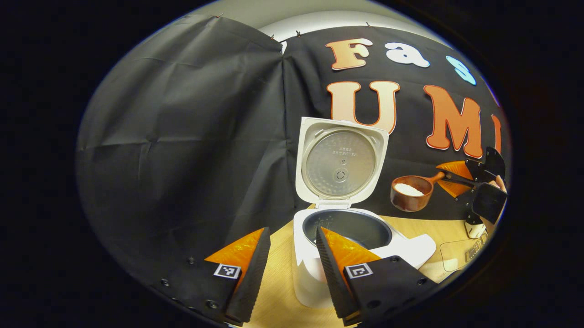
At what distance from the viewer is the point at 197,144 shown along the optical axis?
1.459ft

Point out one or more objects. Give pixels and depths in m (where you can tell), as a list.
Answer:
- clear container (456, 255)
- wooden table (411, 225)
- white rice cooker (315, 273): 0.112 m
- brown wooden spoon (411, 191)

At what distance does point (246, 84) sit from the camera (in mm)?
569

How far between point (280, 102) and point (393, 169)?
0.69 meters

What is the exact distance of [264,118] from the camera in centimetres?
67.7

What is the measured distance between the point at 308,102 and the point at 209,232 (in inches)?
34.22

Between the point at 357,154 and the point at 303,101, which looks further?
the point at 303,101

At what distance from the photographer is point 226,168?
553mm

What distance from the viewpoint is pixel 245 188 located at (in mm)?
621

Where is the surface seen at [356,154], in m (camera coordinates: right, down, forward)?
(0.160, -0.034, 0.339)

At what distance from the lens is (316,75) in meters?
0.64

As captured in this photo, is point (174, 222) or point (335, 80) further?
point (335, 80)

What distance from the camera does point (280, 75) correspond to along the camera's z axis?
742 millimetres

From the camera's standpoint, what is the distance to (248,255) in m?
0.09

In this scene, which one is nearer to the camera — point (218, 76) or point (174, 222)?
point (174, 222)

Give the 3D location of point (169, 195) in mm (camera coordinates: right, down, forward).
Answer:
(-426, 113, 366)

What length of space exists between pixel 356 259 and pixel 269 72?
934mm

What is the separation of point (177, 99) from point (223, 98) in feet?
0.66
